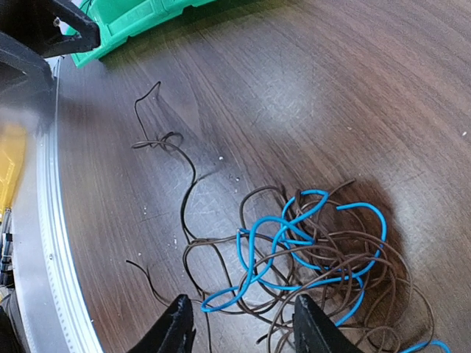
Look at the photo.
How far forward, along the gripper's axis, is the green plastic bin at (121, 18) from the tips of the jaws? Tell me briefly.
24cm forward.
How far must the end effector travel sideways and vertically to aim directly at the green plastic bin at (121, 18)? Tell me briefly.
About 15cm to the left and 17cm up.
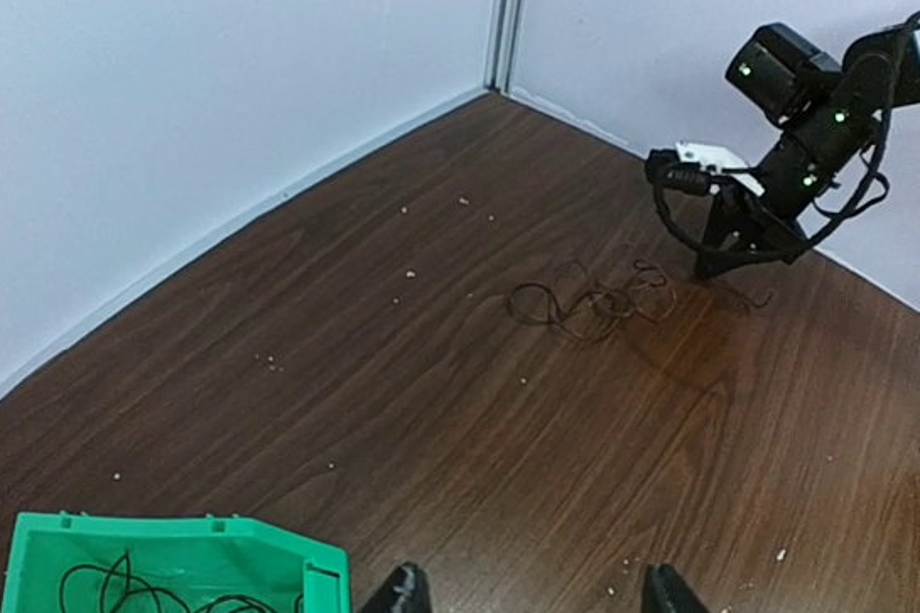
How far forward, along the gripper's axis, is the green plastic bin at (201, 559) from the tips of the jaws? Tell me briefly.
10cm forward.
